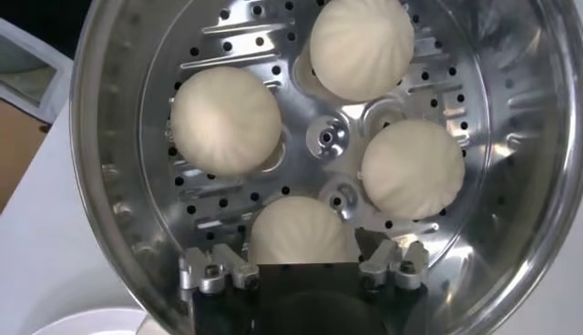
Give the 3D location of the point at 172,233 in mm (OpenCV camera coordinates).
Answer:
(-91, 45, 224)

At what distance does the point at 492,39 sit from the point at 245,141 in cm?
20.5

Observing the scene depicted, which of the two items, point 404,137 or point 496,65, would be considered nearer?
point 404,137

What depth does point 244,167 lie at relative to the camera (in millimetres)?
201

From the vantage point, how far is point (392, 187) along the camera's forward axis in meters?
0.207

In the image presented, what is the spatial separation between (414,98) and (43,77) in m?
1.066

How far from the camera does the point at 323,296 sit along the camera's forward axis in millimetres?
133

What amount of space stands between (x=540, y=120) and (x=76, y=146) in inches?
11.29

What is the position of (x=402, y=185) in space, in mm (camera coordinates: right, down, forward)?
(74, 8, 204)

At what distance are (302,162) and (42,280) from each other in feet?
1.188

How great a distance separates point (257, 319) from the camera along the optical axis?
123 mm

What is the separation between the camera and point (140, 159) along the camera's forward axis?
8.42 inches

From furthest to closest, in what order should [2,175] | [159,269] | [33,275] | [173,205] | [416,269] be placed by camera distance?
[2,175] > [33,275] > [173,205] > [159,269] > [416,269]

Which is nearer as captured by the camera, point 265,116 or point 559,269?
point 265,116

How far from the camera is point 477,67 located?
24.7cm

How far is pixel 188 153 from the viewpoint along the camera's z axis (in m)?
0.197

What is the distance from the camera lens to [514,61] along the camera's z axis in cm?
22.0

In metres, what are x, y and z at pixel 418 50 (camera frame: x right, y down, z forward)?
(0.104, -0.101, 0.247)

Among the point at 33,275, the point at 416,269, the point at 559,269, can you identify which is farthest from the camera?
the point at 559,269

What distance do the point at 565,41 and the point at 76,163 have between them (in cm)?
28.6

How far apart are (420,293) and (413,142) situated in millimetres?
102

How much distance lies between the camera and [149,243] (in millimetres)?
192
